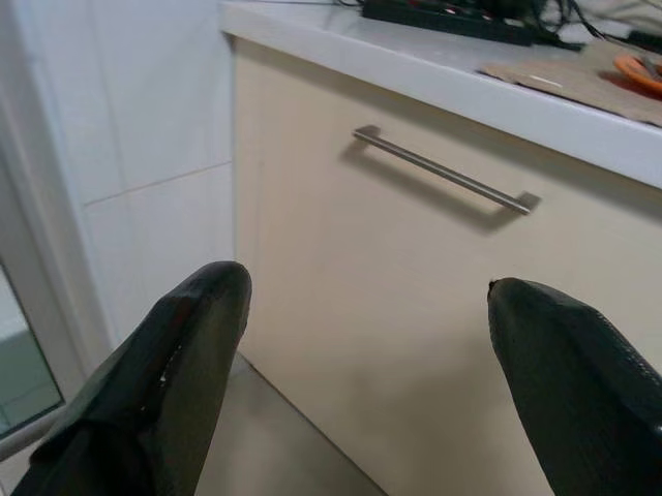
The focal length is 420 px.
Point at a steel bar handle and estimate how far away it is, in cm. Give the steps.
Position in the image: (445, 171)
Edge pixels: (360, 128), (533, 207)
Span in the image = √((533 - 360)² + (207 - 128)²) = 190 px
Real span ≈ 19.5 cm
Depth = focal length × real span / span in the image = 420 × 19.5 / 190 = 43.1 cm
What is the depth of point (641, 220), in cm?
31.8
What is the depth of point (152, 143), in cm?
57.4
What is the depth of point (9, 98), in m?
0.443
